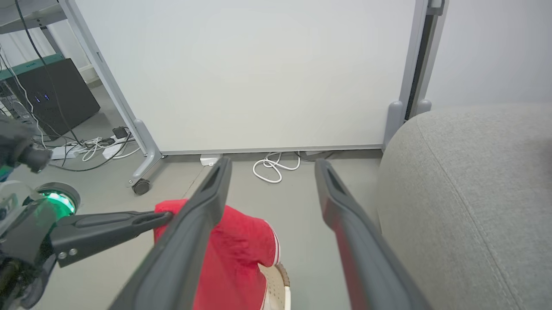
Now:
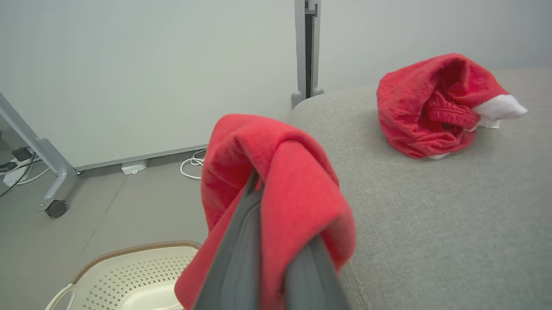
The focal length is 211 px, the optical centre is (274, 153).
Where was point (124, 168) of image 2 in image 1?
[202, 159]
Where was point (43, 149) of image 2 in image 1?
[138, 131]
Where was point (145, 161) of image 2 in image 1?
[220, 155]
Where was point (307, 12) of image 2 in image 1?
[429, 10]
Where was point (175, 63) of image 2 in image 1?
[269, 62]
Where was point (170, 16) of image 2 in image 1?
[275, 11]
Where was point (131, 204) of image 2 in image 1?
hidden
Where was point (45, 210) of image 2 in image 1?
[132, 186]
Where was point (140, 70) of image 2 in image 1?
[235, 67]
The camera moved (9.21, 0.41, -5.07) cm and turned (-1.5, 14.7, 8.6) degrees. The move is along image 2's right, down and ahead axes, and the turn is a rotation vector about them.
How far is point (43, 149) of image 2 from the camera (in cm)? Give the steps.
Match in image 1: (138, 131)
Lens distortion: too large to triangulate
Depth by eye ≈ 73.1 cm
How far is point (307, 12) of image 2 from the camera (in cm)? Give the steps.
Match in image 1: (429, 10)
Lens distortion: too large to triangulate
Depth by eye ≈ 60.5 cm
